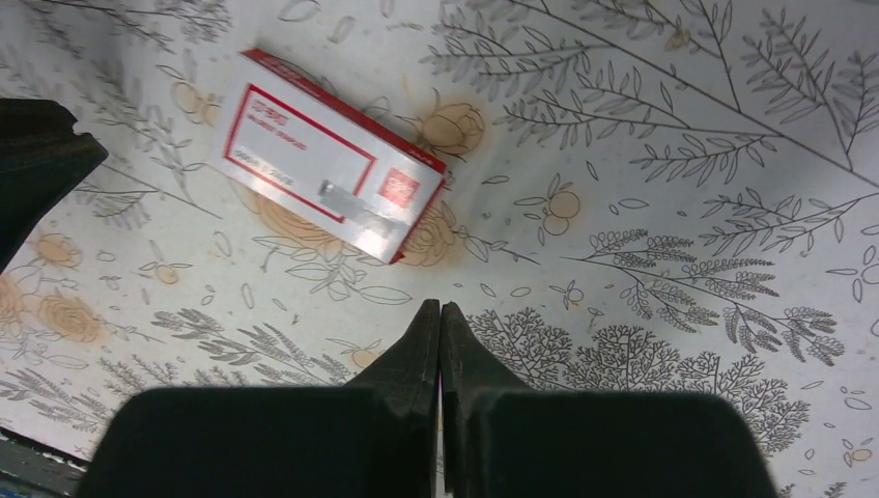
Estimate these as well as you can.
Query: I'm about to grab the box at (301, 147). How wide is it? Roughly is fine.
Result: 4 centimetres
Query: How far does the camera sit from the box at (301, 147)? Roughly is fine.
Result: 14 centimetres
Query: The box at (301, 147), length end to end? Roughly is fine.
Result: 7 centimetres
